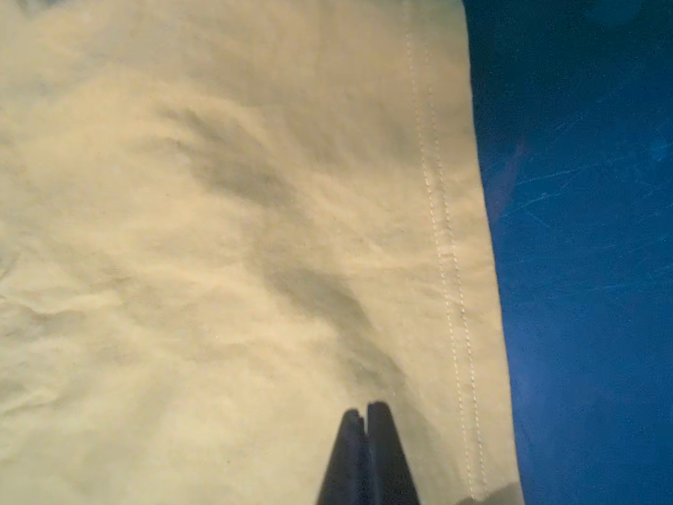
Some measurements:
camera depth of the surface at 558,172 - 0.159 m
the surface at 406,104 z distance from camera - 0.154 m
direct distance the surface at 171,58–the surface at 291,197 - 0.067 m
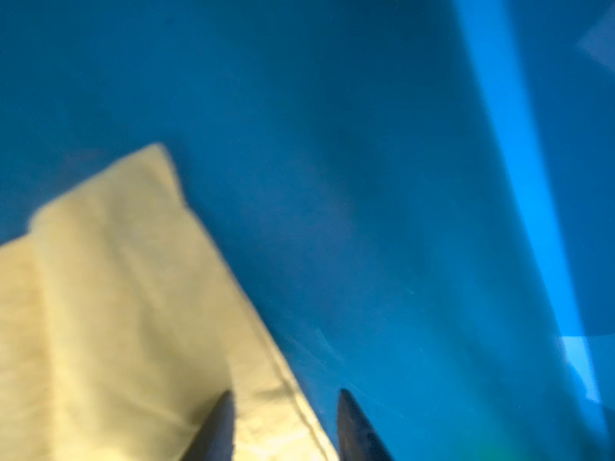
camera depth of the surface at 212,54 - 0.074 m
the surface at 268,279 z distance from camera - 0.094 m
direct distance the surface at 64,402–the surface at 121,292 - 0.033 m
